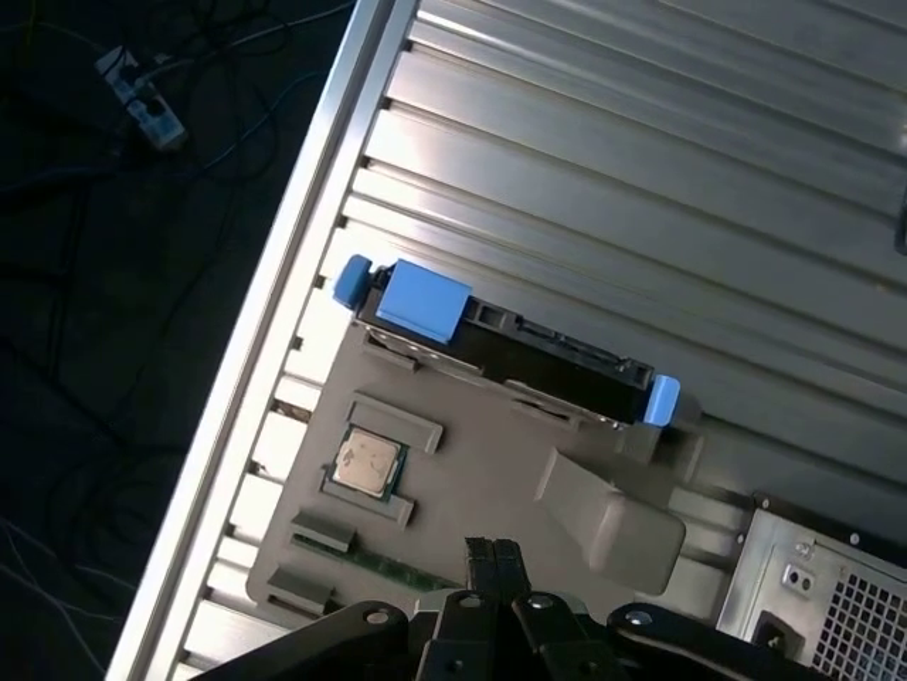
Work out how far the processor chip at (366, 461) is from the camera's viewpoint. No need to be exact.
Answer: 0.32 m.
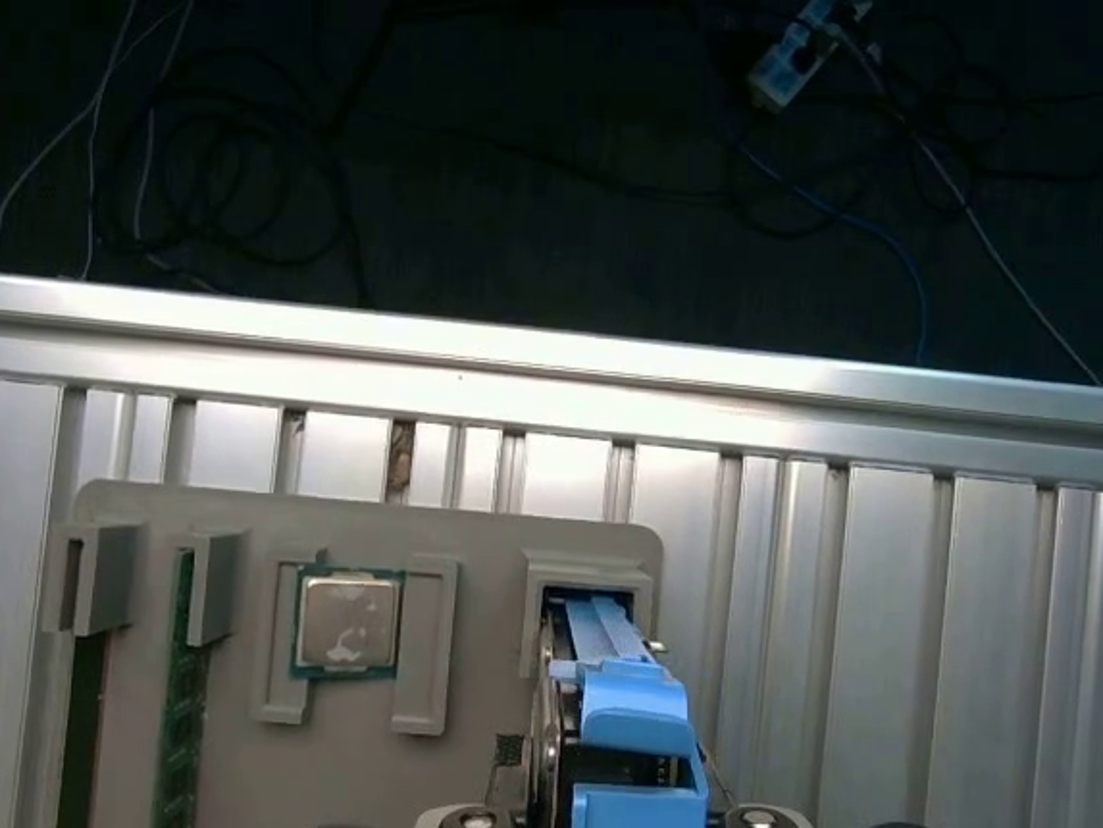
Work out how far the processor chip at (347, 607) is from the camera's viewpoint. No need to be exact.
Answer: 0.25 m.
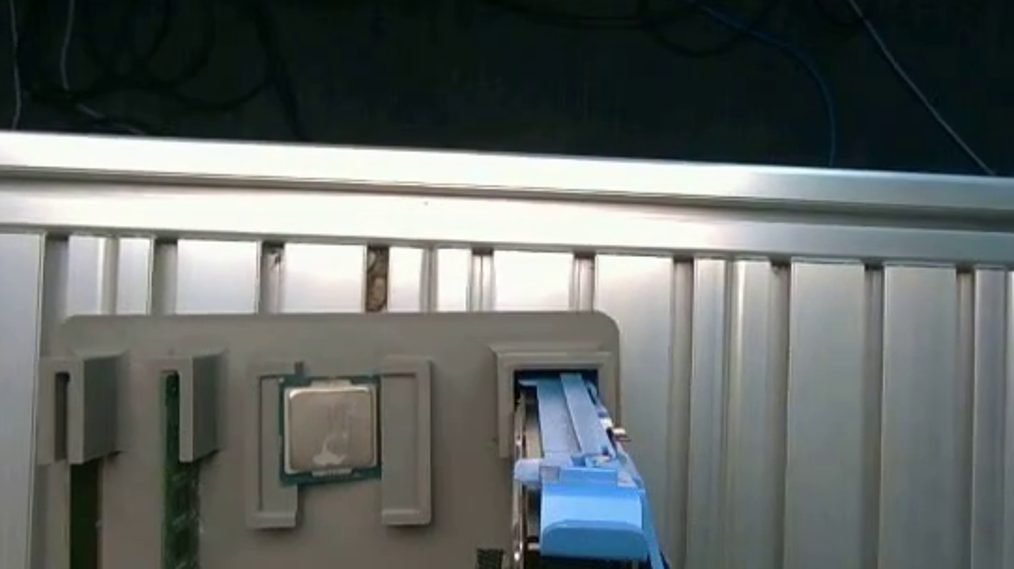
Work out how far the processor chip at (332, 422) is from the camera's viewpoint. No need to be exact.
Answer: 0.26 m.
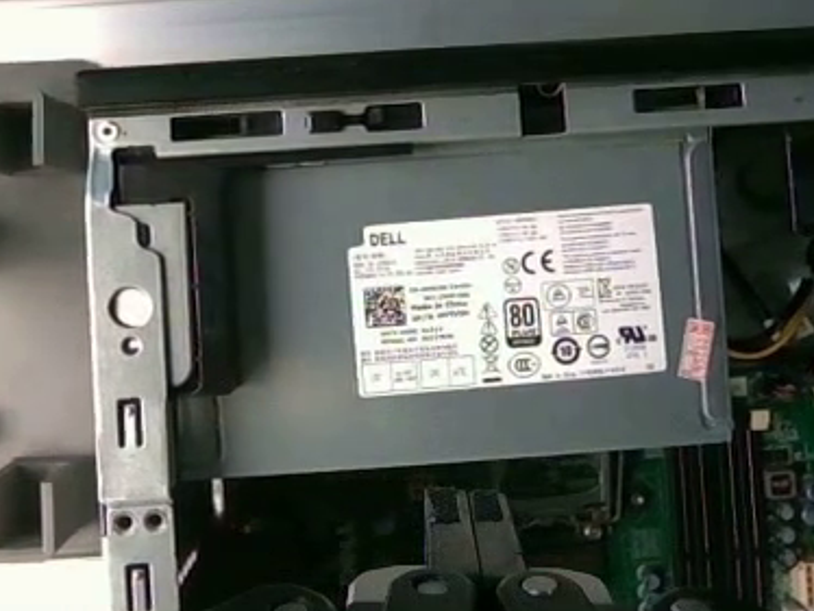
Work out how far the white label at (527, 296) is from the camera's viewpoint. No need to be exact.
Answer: 0.22 m.
